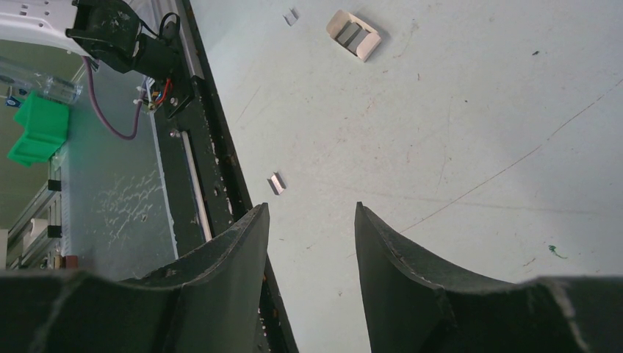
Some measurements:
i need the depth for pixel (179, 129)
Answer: 52.0 centimeters
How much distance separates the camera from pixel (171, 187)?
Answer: 49.9 centimeters
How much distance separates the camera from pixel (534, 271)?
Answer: 23.2 centimeters
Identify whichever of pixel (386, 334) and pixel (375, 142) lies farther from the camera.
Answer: pixel (375, 142)
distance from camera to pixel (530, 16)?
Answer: 26.5 centimeters
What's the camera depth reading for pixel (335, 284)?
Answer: 31.8 centimeters
